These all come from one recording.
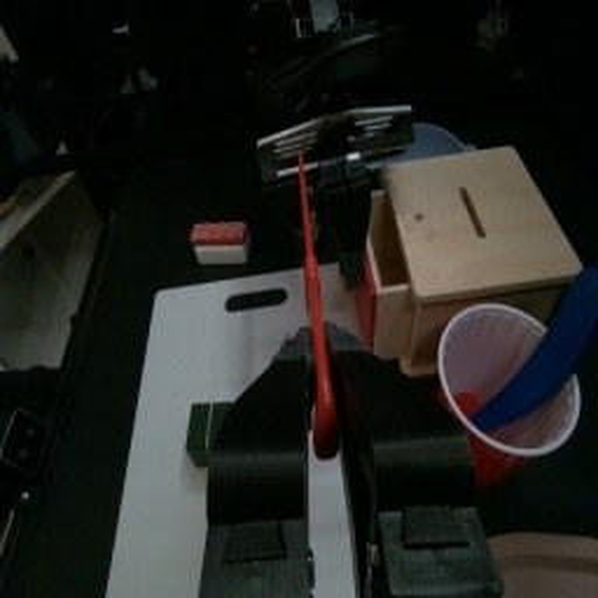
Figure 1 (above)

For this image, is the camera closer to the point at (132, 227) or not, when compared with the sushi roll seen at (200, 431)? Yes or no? No.
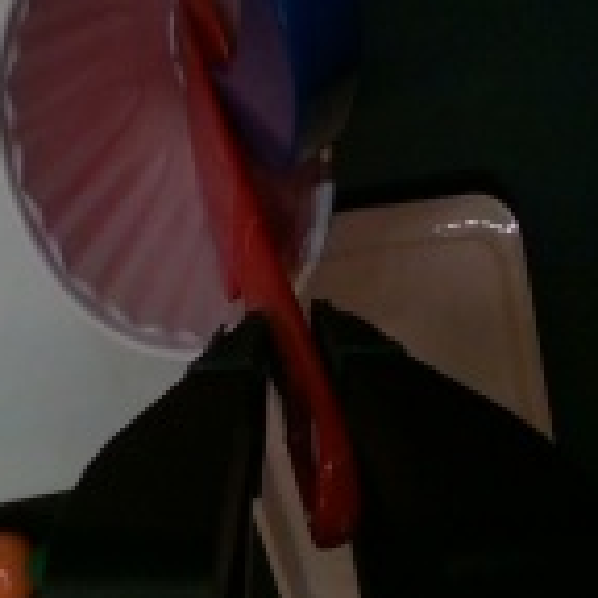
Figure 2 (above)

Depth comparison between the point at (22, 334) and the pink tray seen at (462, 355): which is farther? The point at (22, 334).
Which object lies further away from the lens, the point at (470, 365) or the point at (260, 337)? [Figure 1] The point at (260, 337).
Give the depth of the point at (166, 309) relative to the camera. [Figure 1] 45.6 cm.
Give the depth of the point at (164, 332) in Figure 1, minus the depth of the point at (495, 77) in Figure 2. 18.3 cm.
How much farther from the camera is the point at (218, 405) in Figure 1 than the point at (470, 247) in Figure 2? 7.7 cm.
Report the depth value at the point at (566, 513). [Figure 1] 31.4 cm.
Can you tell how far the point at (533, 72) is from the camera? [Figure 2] 25.4 cm.
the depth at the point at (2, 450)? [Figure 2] 39.5 cm.
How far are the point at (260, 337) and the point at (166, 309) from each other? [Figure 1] 12.7 cm.
